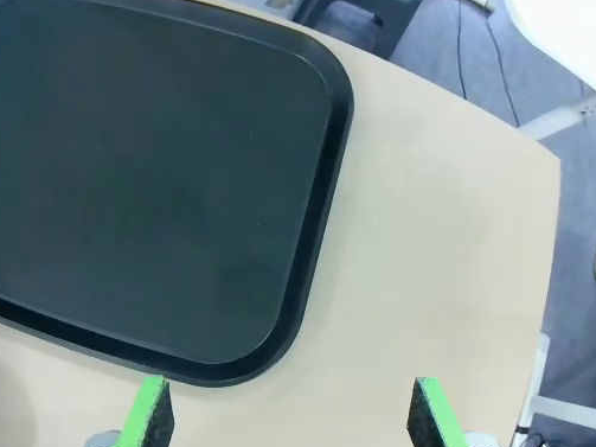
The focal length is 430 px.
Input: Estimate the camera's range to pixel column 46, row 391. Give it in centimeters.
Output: 24.3 centimeters
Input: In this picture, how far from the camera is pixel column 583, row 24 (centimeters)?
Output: 43.6 centimeters
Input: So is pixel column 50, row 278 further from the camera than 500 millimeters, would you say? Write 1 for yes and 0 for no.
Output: 0
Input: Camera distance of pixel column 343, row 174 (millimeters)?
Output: 318 millimeters
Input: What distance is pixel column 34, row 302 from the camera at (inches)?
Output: 9.8 inches
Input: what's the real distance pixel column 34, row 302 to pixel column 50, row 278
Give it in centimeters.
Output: 2.1 centimeters
